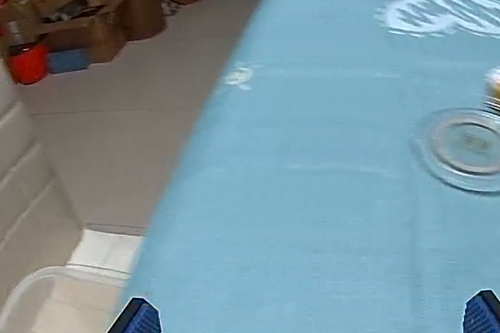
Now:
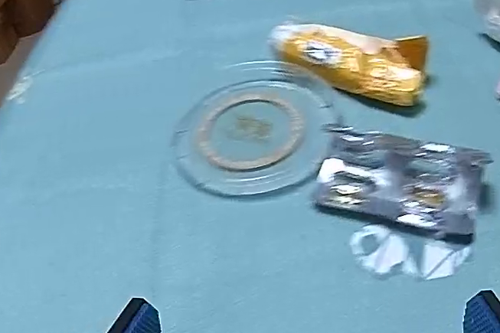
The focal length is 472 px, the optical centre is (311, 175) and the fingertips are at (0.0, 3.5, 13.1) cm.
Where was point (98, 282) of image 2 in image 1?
[365, 241]
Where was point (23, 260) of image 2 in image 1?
[282, 219]
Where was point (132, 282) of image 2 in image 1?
[397, 245]
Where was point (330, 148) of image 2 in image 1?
out of view
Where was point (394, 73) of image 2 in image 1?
out of view
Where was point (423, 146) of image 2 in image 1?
out of view
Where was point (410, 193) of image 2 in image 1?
out of view
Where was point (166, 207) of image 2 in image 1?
[417, 192]
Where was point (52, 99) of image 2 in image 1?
[279, 92]
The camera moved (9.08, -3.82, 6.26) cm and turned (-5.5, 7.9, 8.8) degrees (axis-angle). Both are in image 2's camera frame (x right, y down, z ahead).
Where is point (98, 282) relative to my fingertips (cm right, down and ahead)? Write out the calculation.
Match in image 1: (365, 241)
Lens distortion: too large to triangulate
Depth by eye ≈ 18.9 cm
Right of the camera ≈ -9.4 cm
Down from the camera ≈ 4.7 cm
From the fingertips = (right, down, depth) - fingertips = (-9.4, 4.7, 18.9) - (0.0, 3.5, 13.1) = (-9.4, 1.2, 5.8) cm
If I closed now, would that point be between the fingertips? no
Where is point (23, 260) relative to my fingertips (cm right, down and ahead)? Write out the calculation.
Match in image 1: (282, 219)
Lens distortion: too large to triangulate
Depth by eye ≈ 19.8 cm
Right of the camera ≈ -14.2 cm
Down from the camera ≈ 4.2 cm
From the fingertips = (right, down, depth) - fingertips = (-14.2, 4.2, 19.8) - (0.0, 3.5, 13.1) = (-14.2, 0.7, 6.7) cm
If I closed now, would that point be between the fingertips? no
